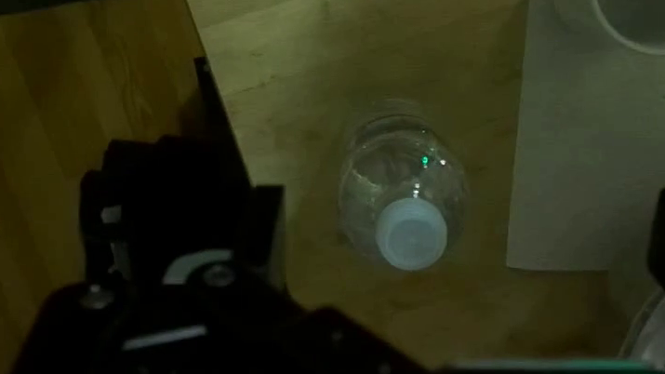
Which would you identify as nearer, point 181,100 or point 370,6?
point 370,6

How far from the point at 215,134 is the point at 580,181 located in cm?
100.4

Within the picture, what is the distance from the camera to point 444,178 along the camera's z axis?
297mm

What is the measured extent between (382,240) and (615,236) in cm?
26.6

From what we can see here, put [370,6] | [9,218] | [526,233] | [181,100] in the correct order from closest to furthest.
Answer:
[370,6], [526,233], [181,100], [9,218]

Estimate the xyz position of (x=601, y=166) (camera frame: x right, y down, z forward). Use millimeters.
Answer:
(181, -14, 459)

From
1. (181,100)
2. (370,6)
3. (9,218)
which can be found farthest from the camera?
(9,218)

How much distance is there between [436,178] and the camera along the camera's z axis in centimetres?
29.6

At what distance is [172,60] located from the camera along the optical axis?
1.334 m

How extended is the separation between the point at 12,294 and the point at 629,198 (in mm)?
1385

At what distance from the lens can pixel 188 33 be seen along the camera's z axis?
131.7cm

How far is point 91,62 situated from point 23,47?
138mm

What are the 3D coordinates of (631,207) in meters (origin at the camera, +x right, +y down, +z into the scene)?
(0.204, 0.014, 0.466)

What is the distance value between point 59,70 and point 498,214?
113.0 centimetres

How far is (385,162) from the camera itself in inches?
11.91

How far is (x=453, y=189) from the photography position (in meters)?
0.298

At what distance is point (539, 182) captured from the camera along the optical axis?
46.3 cm

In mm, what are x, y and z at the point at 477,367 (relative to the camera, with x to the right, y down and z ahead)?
(21, 26, 100)

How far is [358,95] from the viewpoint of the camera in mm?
451

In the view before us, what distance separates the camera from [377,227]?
0.902ft

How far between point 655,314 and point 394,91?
7.98 inches

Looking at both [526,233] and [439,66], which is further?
[526,233]

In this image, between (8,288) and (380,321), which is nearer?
(380,321)
